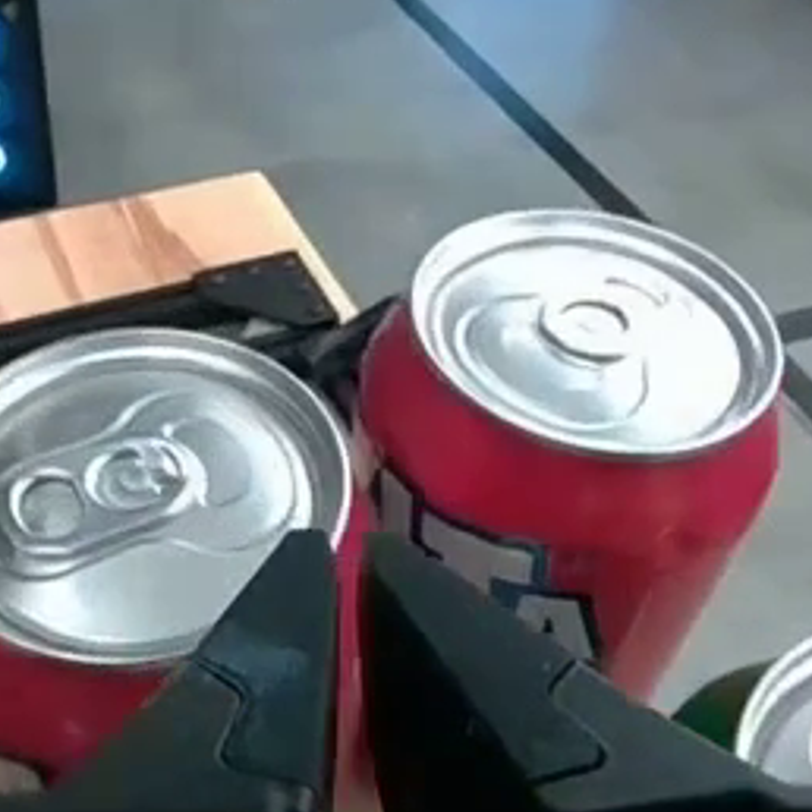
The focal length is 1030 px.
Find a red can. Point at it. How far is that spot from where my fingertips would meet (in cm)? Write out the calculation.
Where the fingertips would meet: pixel (366, 584), depth ≈ 10.9 cm
Red can: pixel (577, 354), depth ≈ 14.6 cm
Forward = object depth - fingertip depth = 14.6 - 10.9 = 3.7 cm
Right of the fingertips ≈ 3.4 cm
Down from the fingertips ≈ -2.6 cm
Total distance = sqrt(forward^2 + right^2 + down^2) = sqrt(3.7^2 + 3.4^2 + (-2.6)^2) = 5.7 cm
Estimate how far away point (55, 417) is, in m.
0.135
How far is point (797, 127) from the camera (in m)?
2.293
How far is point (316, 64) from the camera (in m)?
2.454
